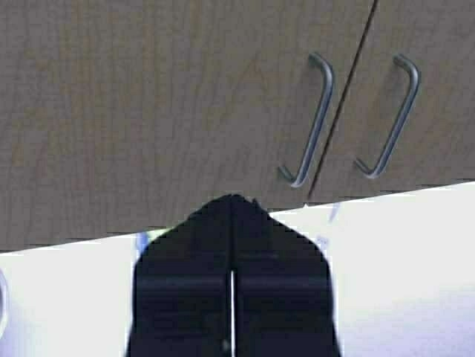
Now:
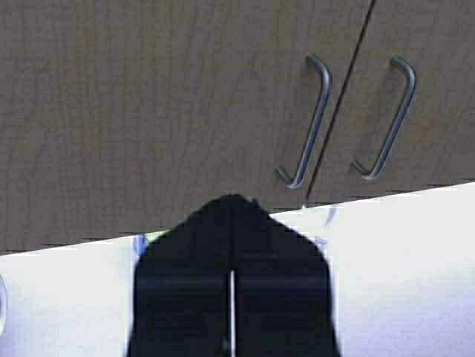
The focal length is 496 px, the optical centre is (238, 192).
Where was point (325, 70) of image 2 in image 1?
[328, 69]
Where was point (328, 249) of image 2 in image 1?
[328, 249]
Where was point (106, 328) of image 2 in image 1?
[109, 327]
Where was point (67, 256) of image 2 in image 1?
[70, 255]
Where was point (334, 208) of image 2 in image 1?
[336, 208]
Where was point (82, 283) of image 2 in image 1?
[84, 282]
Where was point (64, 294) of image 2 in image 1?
[67, 293]
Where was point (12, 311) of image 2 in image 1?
[15, 309]
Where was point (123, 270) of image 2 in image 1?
[126, 269]
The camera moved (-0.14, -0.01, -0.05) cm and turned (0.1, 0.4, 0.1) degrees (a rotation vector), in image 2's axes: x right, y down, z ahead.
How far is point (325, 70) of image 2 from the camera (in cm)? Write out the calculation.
In image 1: (328, 69)
Lens distortion: small
Without the rotation = (328, 69) rotated by (-0.1, -0.4, -0.1) degrees = (324, 70)
Disparity in x = 324 - 325 = -1 px, too small to triangulate
Depth ≈ 37.1 cm
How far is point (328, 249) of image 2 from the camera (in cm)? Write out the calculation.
In image 1: (328, 249)
Lens distortion: small
Without the rotation = (328, 249) rotated by (-0.1, -0.4, -0.1) degrees = (325, 250)
Disparity in x = 325 - 328 = -3 px, too small to triangulate
Depth ≈ 85.2 cm
